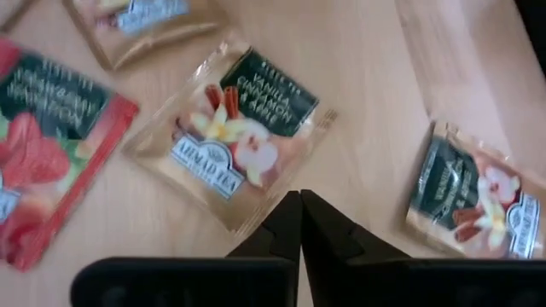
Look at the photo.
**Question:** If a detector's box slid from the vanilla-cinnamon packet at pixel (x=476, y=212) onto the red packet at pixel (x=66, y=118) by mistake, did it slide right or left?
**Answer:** left

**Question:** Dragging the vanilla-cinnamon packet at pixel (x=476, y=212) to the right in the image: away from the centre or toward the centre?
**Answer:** away from the centre

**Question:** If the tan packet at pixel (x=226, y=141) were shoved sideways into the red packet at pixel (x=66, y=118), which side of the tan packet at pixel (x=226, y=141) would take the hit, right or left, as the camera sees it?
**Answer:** left

